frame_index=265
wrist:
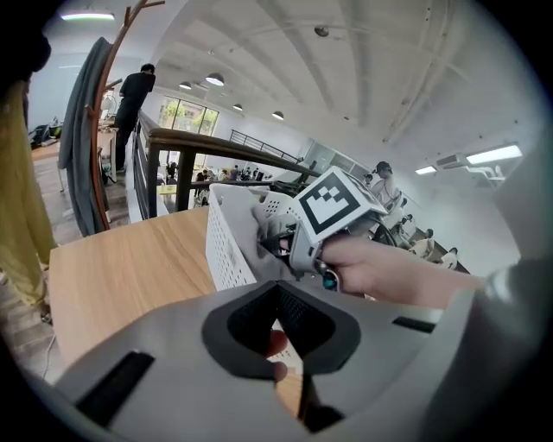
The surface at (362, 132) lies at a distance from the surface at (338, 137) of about 3.5 feet.
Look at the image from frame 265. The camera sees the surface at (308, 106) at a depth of 15.1 feet.
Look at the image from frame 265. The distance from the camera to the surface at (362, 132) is 13.4 feet.
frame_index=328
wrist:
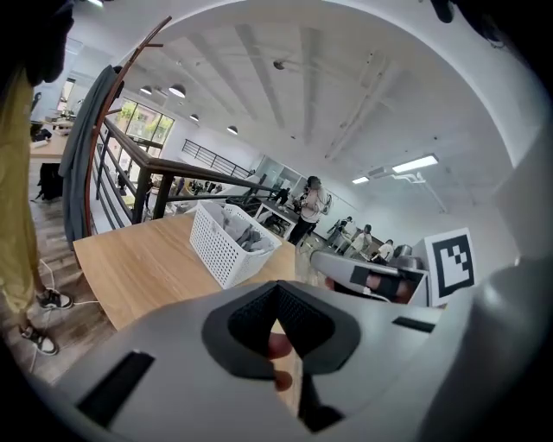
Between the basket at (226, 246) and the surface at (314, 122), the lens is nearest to the basket at (226, 246).
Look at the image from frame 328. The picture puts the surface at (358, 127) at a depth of 8.5 feet.
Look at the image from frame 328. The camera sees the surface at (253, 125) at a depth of 17.9 feet.
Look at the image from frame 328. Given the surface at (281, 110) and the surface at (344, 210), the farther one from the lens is the surface at (344, 210).
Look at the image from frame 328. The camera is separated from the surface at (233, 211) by 2.4 feet.
